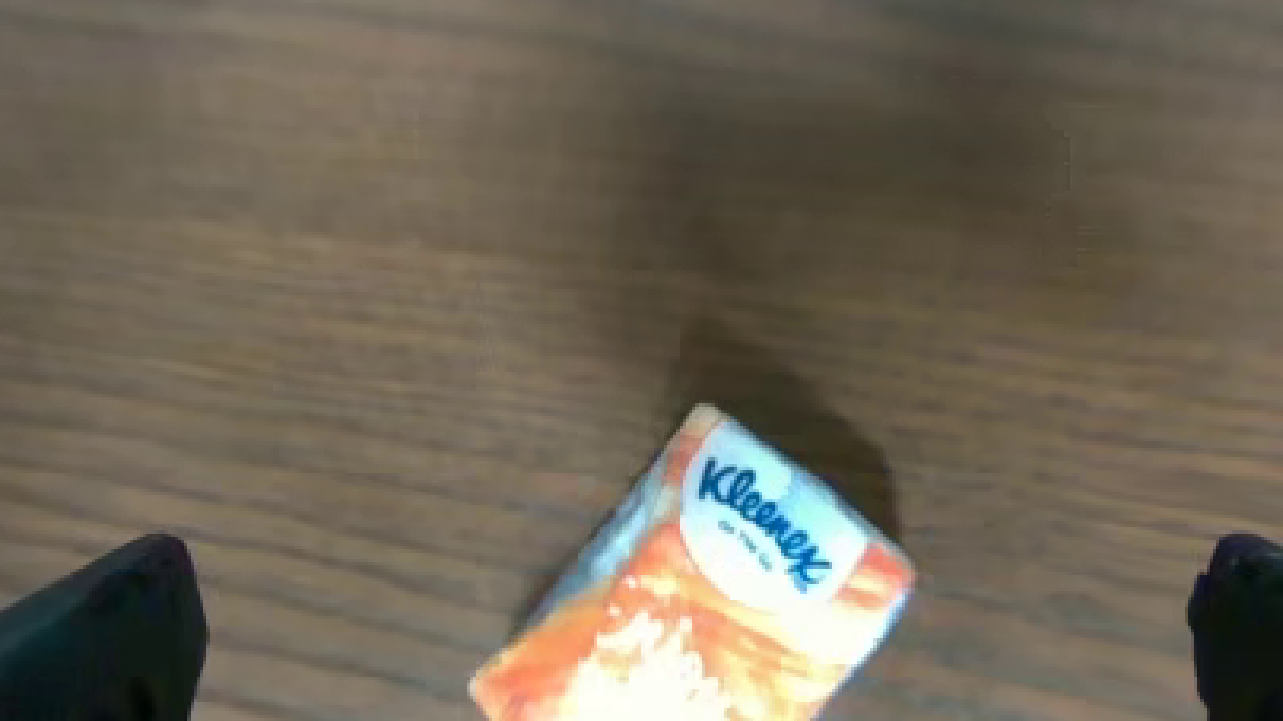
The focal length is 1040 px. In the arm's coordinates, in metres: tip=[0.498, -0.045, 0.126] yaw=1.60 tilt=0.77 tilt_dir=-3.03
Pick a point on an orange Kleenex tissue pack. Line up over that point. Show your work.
Orange Kleenex tissue pack: at (725, 601)
Going straight down, the gripper lands at: (724, 581)
Gap right in the picture ≈ 0.001 m
Gap up in the picture ≈ -0.003 m
Picture right, in the arm's axes = (cos(yaw), sin(yaw)) = (cos(1.60), sin(1.60)) = (-0.029, 1.000)
Picture up, in the arm's axes = (-sin(yaw), cos(yaw)) = (-1.000, -0.029)
Move = gap right * picture right + gap up * picture up = 0.001 * (-0.029, 1.000) + (-0.003) * (-1.000, -0.029) = (0.003, 0.001) m
Target = tip + move = (0.498, -0.045) + (0.003, 0.001) = (0.501, -0.044) m
Distance to move = sqrt(0.003^2 + 0.001^2) = 0.003 m
Lined up already (within 0.02 m)? 0.003 < 0.02, so yes
